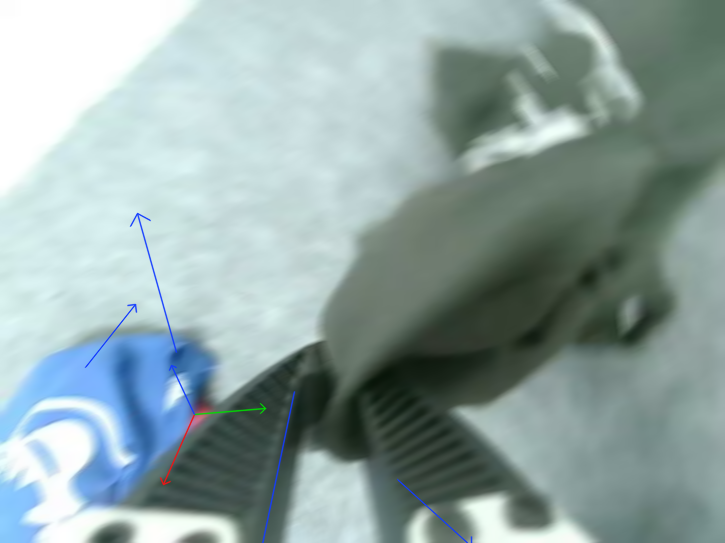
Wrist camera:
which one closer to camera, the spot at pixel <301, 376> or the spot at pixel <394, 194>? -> The spot at pixel <301, 376>.
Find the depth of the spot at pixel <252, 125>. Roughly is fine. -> Its depth is about 38 centimeters.
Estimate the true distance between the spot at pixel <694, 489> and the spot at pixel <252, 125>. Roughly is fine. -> Around 36 centimeters.
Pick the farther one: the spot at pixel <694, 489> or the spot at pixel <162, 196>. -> The spot at pixel <162, 196> is deeper.
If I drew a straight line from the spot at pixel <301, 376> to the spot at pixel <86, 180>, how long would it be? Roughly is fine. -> Approximately 39 centimeters.
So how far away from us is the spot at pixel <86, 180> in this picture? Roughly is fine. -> It's about 43 centimeters away.
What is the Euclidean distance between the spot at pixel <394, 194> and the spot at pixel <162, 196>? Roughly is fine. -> It comes to 19 centimeters.
